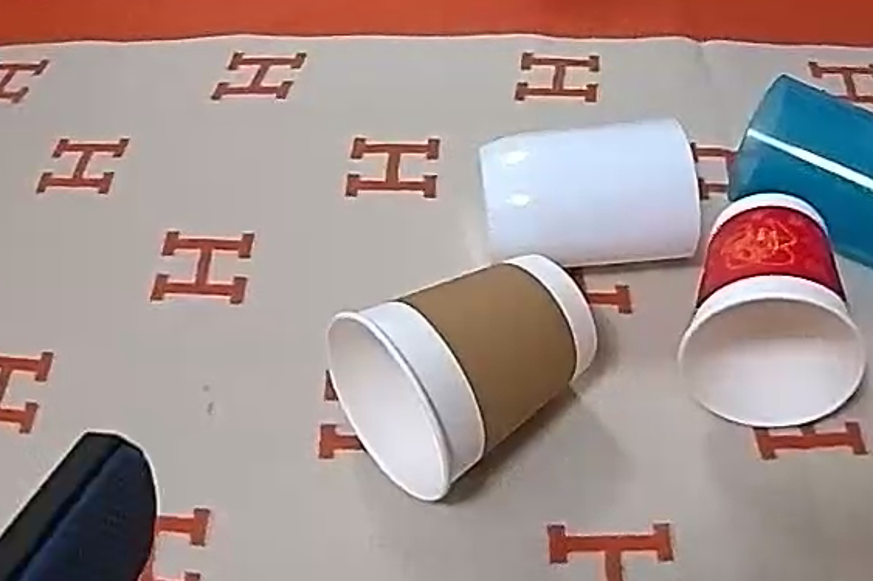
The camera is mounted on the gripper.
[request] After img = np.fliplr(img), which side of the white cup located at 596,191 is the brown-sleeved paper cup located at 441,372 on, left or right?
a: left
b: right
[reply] b
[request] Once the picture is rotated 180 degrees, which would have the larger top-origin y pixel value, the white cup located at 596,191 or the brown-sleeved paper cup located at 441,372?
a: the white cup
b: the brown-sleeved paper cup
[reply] a
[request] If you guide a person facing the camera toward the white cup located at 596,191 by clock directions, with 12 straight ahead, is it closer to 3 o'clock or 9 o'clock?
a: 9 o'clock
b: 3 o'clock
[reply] a
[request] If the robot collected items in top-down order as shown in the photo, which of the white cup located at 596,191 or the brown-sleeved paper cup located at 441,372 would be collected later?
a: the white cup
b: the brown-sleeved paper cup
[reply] b
